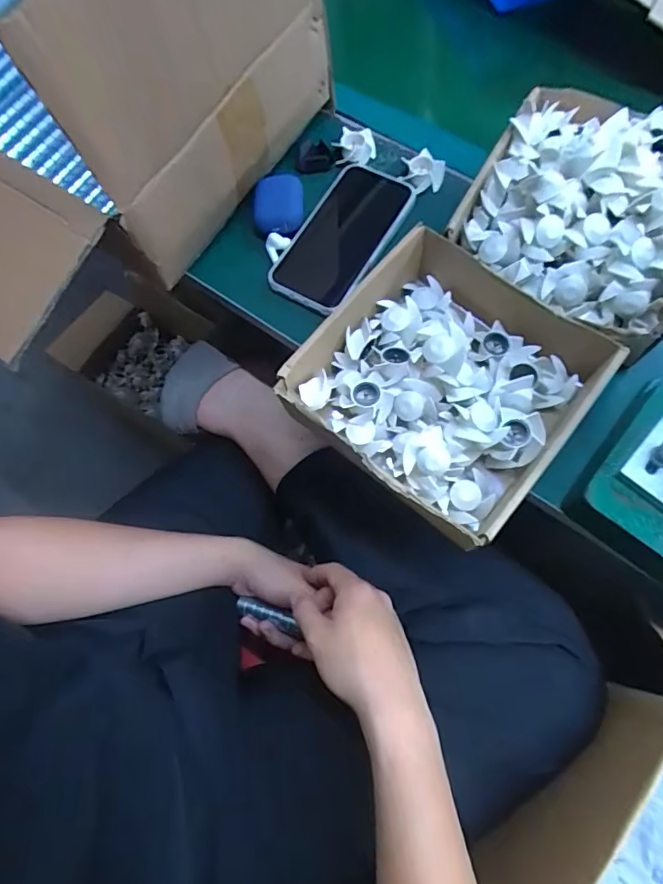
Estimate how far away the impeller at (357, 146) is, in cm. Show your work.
Opposite edges: (332, 146), (375, 146)
Physical size ~ 4.6 cm
Size in pixels = 375 - 332 = 43 px
Focal length ~ 500 px
Distance = focal length * physical size / size in pixels = 500 * 4.6 / 43 = 53.5 cm
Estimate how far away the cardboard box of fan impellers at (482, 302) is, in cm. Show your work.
Opposite edges: (348, 295), (556, 456)
Physical size ~ 21.2 cm
Size in pixels = sqrt((556 - 348)**2 + (456 - 295)**2) = 263 px
Distance = focal length * physical size / size in pixels = 500 * 21.2 / 263 = 40.3 cm
